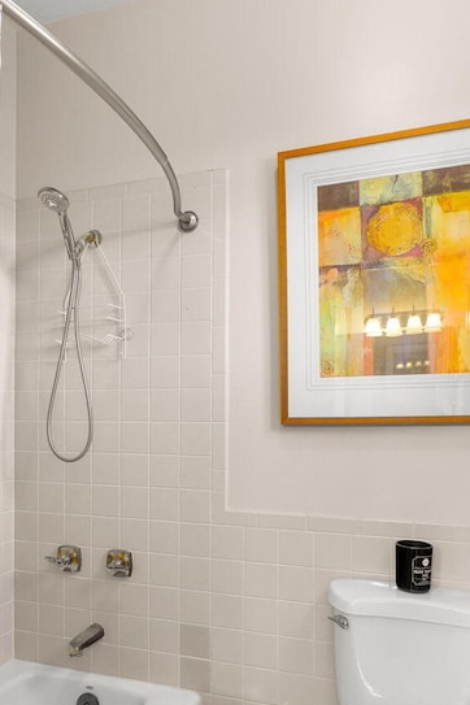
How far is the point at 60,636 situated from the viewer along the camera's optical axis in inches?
76.9

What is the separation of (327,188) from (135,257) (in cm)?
64

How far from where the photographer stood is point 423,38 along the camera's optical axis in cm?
179

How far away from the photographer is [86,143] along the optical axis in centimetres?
210

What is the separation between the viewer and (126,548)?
190 cm

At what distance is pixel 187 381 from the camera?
6.22ft

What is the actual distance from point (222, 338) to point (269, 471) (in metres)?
0.44

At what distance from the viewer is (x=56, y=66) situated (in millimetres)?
2165

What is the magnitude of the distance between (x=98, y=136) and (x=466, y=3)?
3.82ft

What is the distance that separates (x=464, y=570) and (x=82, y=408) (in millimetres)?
1265

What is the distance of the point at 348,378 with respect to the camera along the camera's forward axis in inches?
68.5

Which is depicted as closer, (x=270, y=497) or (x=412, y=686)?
(x=412, y=686)

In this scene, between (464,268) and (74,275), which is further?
(74,275)

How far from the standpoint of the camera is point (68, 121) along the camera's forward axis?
214 centimetres

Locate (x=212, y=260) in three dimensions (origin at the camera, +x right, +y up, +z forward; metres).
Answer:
(-0.08, 0.28, 1.91)

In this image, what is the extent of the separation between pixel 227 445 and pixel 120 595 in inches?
24.5

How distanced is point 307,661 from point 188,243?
1.32 metres

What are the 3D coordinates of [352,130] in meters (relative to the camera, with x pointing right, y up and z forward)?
(0.34, 0.64, 1.83)

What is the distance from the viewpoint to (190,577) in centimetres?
183

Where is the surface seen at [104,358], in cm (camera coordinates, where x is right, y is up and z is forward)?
(-44, -3, 198)

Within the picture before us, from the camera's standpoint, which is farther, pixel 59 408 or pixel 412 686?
pixel 59 408
